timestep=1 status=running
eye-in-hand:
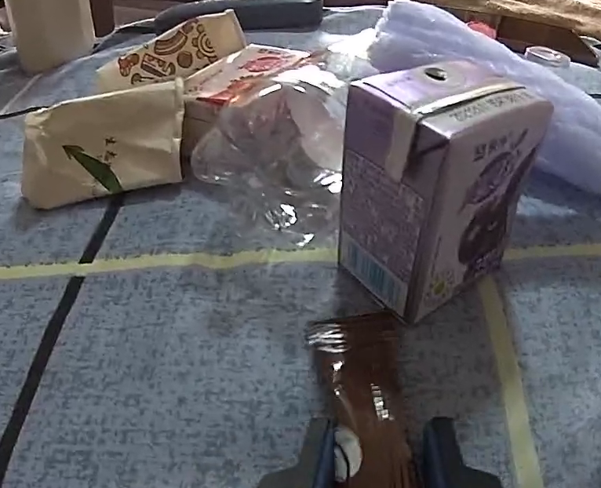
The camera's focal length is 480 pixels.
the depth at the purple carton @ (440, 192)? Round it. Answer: Approx. 5 inches.
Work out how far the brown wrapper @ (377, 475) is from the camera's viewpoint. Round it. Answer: Approx. 4 inches.
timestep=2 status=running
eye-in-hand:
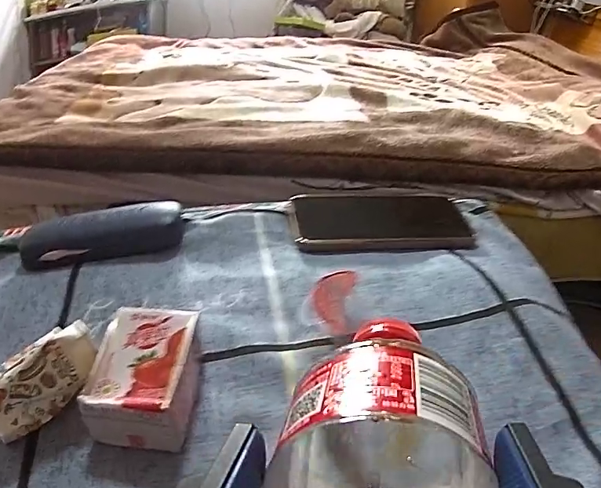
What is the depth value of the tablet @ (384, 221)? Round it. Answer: Approx. 16 inches.
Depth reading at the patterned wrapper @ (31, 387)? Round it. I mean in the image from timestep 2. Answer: Approx. 9 inches.
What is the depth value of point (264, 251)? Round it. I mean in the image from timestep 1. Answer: Approx. 7 inches.
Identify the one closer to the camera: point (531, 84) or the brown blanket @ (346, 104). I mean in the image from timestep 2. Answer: The brown blanket @ (346, 104).
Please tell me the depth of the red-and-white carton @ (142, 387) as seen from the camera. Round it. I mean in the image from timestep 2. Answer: Approx. 9 inches.
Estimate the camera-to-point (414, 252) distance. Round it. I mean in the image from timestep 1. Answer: Approx. 5 inches.
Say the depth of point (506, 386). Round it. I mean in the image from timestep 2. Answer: Approx. 10 inches.
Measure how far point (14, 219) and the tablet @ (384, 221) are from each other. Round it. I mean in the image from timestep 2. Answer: Approx. 24 inches.
